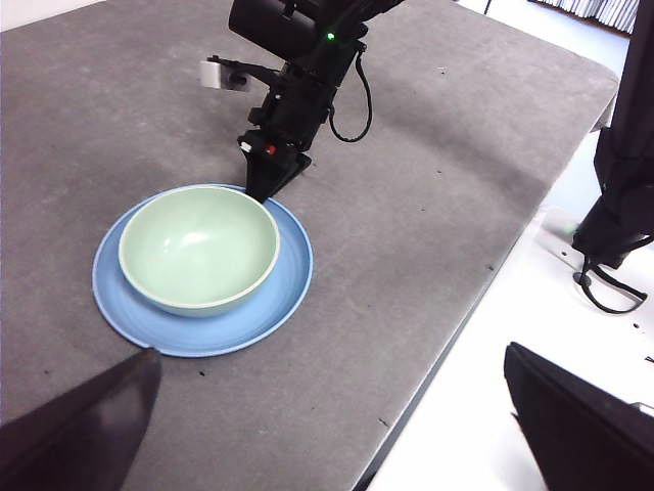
1. Is the claim 'the green bowl at column 199, row 249 is not on the left side of the photo' correct?
no
2. If this photo were flipped vertically, which side would the green bowl at column 199, row 249 be on, right or left?
left
